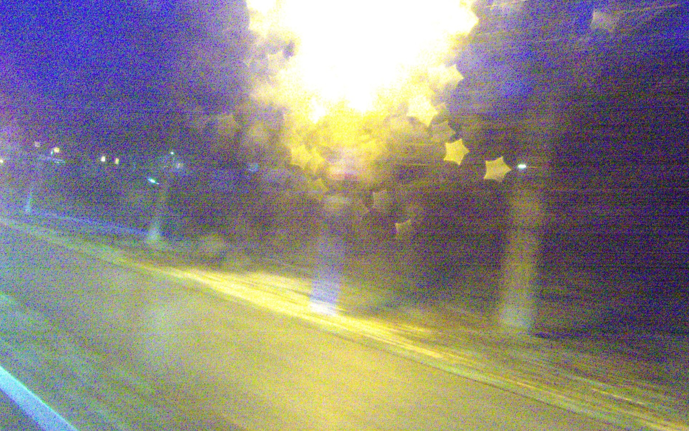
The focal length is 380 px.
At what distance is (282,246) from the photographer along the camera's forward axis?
15.8 meters

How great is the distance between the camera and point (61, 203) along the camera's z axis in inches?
1434

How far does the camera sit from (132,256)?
962cm

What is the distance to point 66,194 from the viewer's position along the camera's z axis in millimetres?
36622

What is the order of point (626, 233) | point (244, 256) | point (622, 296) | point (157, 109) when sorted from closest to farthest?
point (622, 296), point (626, 233), point (157, 109), point (244, 256)

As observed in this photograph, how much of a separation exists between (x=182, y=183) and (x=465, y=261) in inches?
1297

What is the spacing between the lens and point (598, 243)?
9.47 m

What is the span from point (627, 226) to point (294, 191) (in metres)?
25.7

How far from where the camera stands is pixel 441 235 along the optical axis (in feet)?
39.5

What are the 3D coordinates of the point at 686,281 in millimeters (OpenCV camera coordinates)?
(7163, 1323, 7721)

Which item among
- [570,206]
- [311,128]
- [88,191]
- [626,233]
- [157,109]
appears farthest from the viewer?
[88,191]

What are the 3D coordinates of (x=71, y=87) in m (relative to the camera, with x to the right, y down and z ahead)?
(-7.73, -3.47, 10.90)

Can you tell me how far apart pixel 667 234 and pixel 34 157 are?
25.3 m

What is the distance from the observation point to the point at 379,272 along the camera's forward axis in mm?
10704

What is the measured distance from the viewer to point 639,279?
8.14 meters

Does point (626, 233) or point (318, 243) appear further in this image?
point (318, 243)

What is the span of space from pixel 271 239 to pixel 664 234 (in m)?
14.4

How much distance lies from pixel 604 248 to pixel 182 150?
1301cm

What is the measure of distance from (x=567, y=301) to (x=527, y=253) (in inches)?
97.3

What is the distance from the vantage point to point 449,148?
22.7 feet

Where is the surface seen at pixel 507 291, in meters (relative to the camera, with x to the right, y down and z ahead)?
(3.87, 1.74, 8.85)

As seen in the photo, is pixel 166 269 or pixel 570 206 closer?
pixel 166 269

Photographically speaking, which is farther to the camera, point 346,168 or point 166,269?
point 166,269
